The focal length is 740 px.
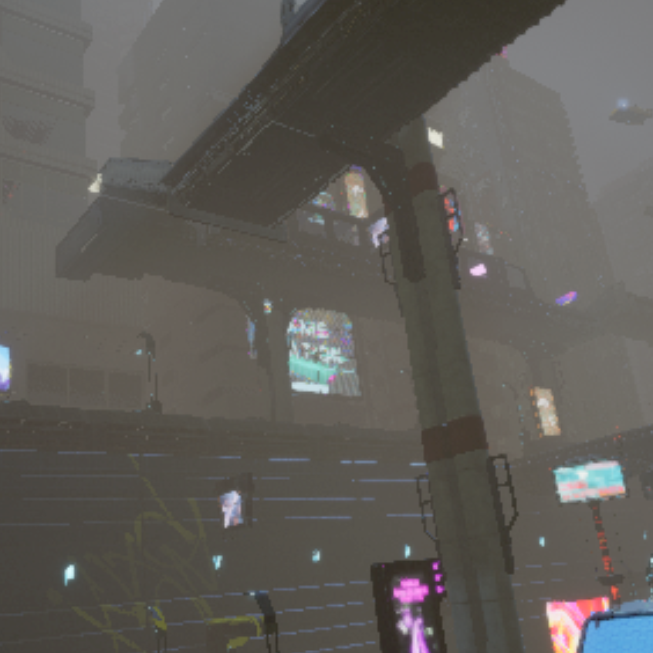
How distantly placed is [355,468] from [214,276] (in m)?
13.2

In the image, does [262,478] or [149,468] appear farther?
[262,478]

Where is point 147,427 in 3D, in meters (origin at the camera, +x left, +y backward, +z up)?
(7.98, -31.86, -4.51)

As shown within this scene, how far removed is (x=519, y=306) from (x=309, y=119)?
1319 inches

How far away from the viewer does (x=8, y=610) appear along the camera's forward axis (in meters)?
25.4

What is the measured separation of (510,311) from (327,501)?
24.0m

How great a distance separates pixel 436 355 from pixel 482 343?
52.5 metres

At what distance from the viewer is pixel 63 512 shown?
90.5ft

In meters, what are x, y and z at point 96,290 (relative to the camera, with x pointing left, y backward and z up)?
(15.69, -49.29, 2.28)

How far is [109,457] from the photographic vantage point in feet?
97.2

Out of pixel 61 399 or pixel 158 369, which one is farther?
pixel 158 369

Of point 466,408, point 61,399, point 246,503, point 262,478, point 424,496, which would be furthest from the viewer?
point 61,399

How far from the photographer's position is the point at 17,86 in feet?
169

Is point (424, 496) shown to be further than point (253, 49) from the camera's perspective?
No

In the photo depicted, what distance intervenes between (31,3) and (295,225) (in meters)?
29.2

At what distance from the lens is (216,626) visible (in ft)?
95.2

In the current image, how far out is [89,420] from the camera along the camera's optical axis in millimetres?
30757

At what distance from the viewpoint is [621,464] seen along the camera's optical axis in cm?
2891

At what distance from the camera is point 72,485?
28217mm

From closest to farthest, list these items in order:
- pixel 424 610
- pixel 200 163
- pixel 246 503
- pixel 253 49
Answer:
pixel 424 610, pixel 200 163, pixel 246 503, pixel 253 49

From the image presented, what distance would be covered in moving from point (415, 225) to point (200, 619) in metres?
18.1

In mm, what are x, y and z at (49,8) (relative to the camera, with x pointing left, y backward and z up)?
(20958, -56045, 23674)

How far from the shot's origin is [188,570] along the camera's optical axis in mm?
30284
